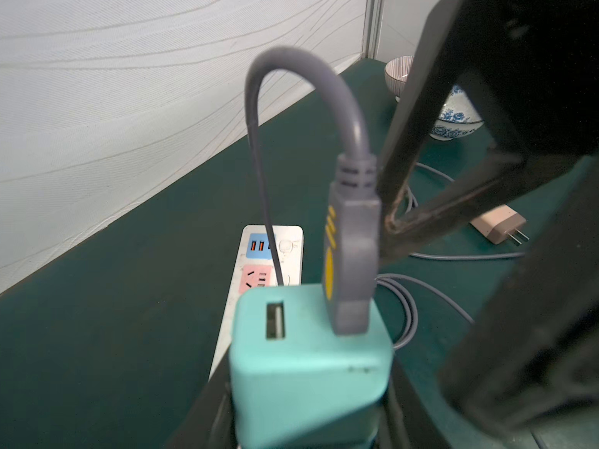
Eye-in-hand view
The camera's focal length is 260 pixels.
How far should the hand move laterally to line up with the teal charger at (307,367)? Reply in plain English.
That's 0.3 cm right.
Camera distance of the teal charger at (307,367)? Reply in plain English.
5.7 cm from the camera.
